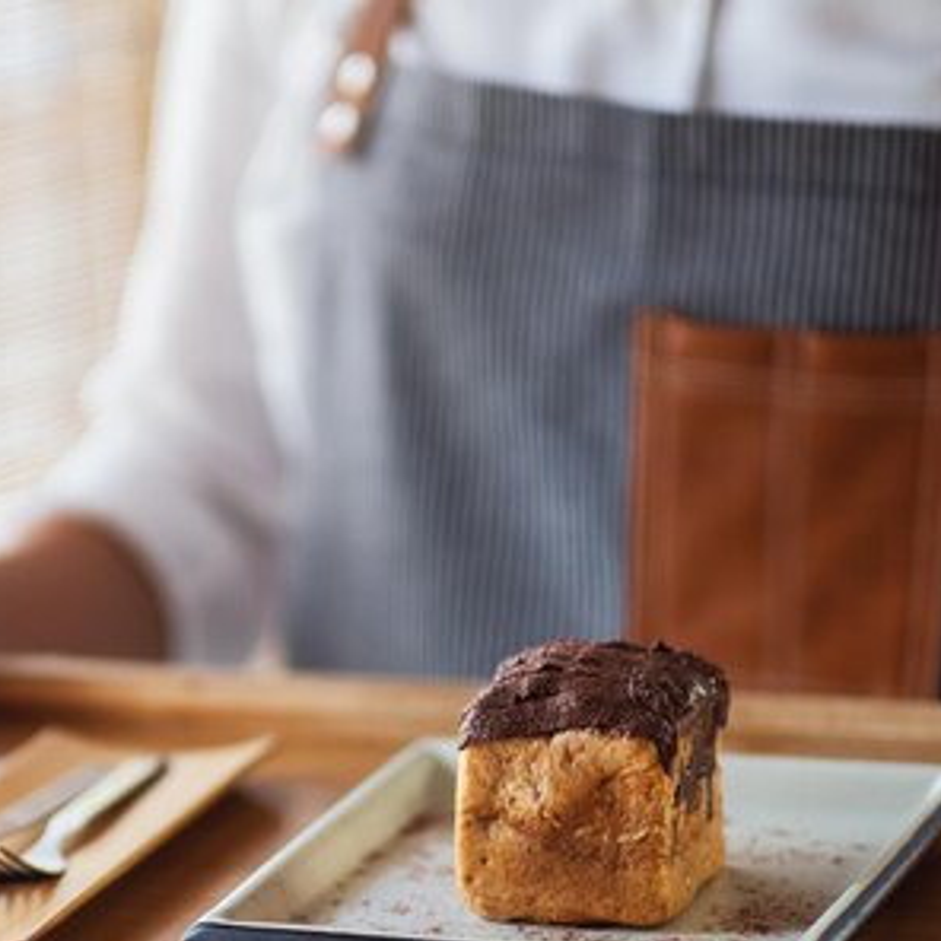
* **the pastry with chocolate topping width estimate:** 8 cm
* **direct distance the leather apron pocket near <796, 500>–the pastry with chocolate topping near <592, 786>:** 29 cm
* **nearer item, the pastry with chocolate topping vs the leather apron pocket:** The pastry with chocolate topping
